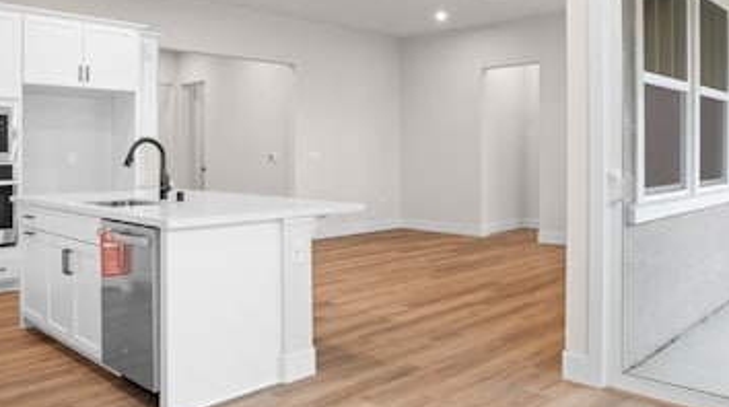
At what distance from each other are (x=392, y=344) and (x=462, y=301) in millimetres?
1150

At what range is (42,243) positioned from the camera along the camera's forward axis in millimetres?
3979

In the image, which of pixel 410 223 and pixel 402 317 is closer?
pixel 402 317

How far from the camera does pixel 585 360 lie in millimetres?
2991

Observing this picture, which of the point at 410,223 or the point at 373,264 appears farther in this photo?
the point at 410,223

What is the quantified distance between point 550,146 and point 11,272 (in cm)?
552

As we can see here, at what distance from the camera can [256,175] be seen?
9.09 m

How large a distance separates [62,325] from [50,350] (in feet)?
0.87

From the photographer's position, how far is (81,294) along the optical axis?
3535mm

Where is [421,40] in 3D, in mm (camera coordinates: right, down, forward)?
(817, -2329, 8854)

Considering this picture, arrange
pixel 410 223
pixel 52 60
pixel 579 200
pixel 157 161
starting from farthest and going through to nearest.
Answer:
pixel 410 223 → pixel 157 161 → pixel 52 60 → pixel 579 200

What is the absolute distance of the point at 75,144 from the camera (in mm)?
6261

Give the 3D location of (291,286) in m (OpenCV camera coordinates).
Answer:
(-0.34, 0.39, 3.19)

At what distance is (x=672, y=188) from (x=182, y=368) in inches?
99.0

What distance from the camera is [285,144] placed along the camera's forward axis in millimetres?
8676

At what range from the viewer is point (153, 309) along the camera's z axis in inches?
113

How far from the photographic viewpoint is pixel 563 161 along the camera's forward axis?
7342 millimetres

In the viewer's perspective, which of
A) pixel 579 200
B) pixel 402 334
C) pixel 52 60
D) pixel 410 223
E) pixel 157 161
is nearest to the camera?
pixel 579 200

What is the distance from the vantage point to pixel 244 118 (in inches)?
363

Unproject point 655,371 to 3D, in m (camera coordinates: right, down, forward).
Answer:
(1.40, 0.80, 2.99)

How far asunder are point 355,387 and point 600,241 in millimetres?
1337

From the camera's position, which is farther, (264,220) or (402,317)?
(402,317)

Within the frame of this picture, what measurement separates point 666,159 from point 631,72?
1.84 feet
